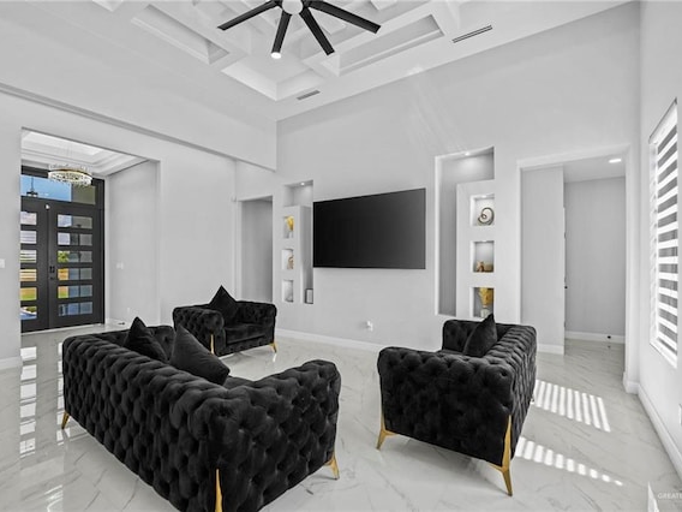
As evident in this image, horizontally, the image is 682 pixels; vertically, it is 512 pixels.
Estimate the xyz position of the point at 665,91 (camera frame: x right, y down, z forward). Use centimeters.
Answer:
(234, -118, 269)

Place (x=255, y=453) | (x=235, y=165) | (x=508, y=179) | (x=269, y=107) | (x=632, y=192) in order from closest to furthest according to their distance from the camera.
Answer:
(x=255, y=453) → (x=632, y=192) → (x=508, y=179) → (x=269, y=107) → (x=235, y=165)

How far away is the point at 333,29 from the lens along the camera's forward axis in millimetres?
4113

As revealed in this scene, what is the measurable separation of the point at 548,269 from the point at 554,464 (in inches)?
133

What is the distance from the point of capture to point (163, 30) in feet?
13.2

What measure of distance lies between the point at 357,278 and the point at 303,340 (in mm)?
1393

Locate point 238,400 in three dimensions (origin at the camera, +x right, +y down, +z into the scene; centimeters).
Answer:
(-43, 60, 157)

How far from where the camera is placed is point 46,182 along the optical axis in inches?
268

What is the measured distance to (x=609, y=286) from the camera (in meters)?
5.64

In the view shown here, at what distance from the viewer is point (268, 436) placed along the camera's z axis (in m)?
1.67

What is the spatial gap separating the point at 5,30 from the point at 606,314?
815 centimetres

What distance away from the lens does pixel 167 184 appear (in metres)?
6.32

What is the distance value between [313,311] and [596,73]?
463cm

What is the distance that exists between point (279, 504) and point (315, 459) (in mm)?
289

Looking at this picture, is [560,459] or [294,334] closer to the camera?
[560,459]

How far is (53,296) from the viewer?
6.72m

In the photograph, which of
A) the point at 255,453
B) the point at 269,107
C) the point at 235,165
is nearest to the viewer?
the point at 255,453

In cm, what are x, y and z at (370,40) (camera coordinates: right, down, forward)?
(32, -238, 414)

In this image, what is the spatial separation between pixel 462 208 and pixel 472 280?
88cm

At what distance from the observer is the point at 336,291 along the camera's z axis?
572cm

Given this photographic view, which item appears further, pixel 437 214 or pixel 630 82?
pixel 437 214

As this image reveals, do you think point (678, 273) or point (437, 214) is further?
point (437, 214)

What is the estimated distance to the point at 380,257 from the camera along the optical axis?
516 cm
